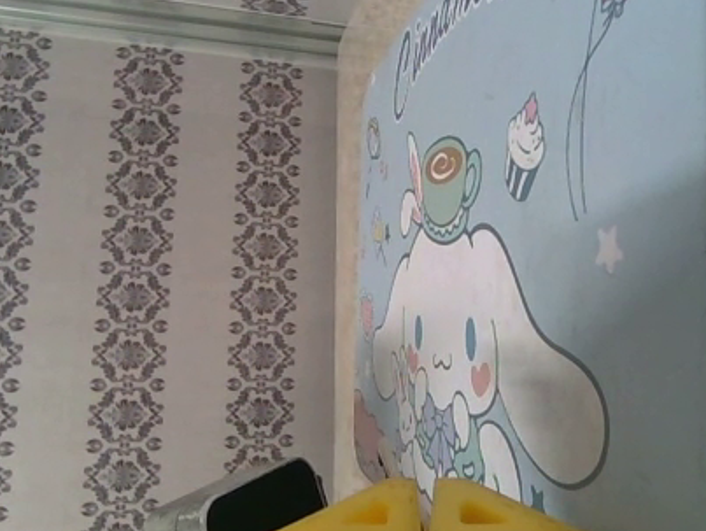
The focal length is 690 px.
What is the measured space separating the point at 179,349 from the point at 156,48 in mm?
336

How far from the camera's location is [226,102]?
2.612 feet

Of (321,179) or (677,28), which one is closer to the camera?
(677,28)

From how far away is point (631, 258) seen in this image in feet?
0.259

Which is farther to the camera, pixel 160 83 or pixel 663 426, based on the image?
pixel 160 83

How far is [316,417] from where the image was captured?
75.4 centimetres

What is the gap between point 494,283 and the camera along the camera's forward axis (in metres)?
0.117

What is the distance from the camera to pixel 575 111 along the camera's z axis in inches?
3.61

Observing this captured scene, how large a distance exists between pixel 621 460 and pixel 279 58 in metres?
0.789

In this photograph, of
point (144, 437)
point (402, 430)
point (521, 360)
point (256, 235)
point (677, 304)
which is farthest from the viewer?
point (256, 235)

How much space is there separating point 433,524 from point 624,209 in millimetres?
43

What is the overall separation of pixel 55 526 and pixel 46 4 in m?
0.530

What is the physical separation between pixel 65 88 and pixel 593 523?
787 millimetres

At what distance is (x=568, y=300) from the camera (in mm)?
93

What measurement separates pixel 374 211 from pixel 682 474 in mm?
132

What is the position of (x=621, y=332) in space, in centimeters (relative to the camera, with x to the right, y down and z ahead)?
(3.2, 0.8, 8.1)

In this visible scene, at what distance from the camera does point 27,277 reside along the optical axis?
72.6 centimetres

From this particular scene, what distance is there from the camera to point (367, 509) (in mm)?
82

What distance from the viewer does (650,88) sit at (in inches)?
2.98

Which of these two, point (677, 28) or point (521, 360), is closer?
point (677, 28)

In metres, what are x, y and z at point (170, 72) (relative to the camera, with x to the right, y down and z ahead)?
(-0.201, -0.215, 0.789)

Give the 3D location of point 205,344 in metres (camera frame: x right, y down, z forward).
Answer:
(-0.154, 0.083, 0.749)

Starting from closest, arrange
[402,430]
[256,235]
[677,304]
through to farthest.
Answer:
[677,304] < [402,430] < [256,235]
